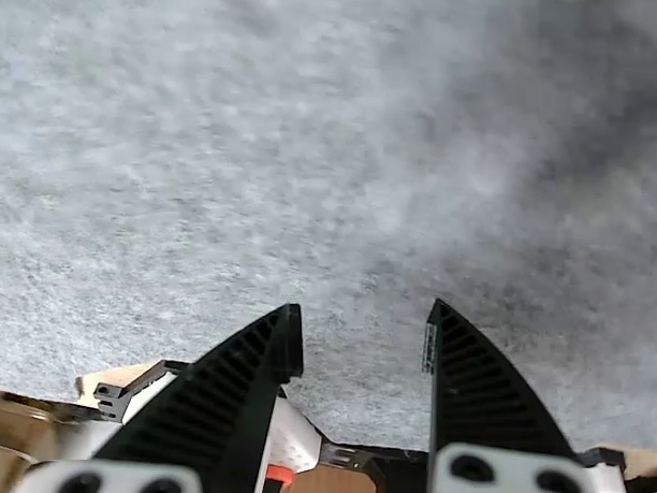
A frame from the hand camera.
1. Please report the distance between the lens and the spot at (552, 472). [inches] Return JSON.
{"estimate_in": 2.9}
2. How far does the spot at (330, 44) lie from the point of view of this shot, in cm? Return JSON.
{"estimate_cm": 12.2}
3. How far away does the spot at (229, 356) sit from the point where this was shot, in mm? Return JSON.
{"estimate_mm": 110}
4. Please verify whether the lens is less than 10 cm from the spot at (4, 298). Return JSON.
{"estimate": false}
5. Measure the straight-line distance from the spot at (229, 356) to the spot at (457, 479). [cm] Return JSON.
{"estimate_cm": 5.6}
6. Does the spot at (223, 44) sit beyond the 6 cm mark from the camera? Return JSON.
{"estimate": true}
